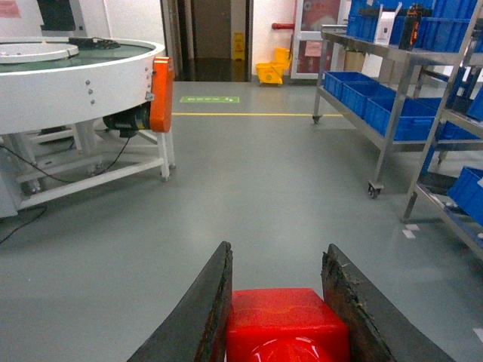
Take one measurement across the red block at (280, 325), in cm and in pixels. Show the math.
Real span ≈ 3.1 cm
Edge pixels: (227, 325), (345, 325)
Span in the image = 345 - 227 = 118 px
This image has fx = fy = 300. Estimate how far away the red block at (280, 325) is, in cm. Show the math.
Depth = focal length · real span / span in the image = 300 · 3.1 / 118 = 7.9 cm
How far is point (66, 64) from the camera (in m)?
1.642
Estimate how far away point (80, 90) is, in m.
1.384
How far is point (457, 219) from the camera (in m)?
1.398
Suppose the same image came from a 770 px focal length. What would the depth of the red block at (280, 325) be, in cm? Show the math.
Depth = focal length · real span / span in the image = 770 · 3.1 / 118 = 20.2 cm
